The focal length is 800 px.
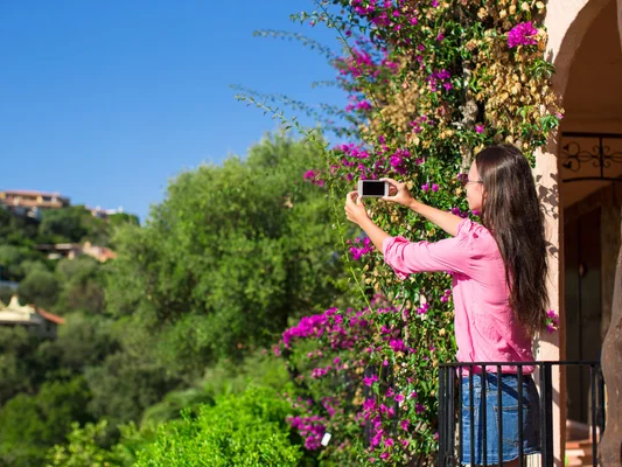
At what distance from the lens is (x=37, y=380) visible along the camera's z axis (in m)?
46.5

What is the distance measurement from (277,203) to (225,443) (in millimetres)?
8137

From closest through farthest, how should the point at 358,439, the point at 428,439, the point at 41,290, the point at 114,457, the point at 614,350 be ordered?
the point at 614,350, the point at 428,439, the point at 358,439, the point at 114,457, the point at 41,290

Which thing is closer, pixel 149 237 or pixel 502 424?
pixel 502 424

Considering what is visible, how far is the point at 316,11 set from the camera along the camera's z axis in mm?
5223

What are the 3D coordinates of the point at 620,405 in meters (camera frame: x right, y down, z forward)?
(1.02, 0.57, 2.66)

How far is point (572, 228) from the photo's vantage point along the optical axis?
375 inches

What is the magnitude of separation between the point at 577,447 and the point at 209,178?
26.5ft

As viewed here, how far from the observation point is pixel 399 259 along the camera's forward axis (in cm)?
285

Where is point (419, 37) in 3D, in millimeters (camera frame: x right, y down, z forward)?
(648, -1167, 4793)

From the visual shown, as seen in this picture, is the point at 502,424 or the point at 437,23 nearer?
the point at 502,424

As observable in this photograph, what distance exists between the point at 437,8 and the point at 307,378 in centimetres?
392

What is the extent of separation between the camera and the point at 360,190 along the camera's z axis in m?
3.02

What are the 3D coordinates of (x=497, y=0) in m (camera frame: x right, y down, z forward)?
(1.04, -1.30, 4.49)

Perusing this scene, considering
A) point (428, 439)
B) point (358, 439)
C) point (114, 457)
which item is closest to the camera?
point (428, 439)

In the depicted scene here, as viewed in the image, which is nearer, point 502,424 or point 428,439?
point 502,424

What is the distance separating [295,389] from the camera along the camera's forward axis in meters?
7.52

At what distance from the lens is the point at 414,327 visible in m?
4.67

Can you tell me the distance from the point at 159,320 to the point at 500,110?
414 inches

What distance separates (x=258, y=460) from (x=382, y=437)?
30.7 inches

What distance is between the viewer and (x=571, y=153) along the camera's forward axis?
6582 millimetres

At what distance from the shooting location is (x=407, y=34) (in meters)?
4.85

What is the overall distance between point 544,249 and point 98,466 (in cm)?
1077
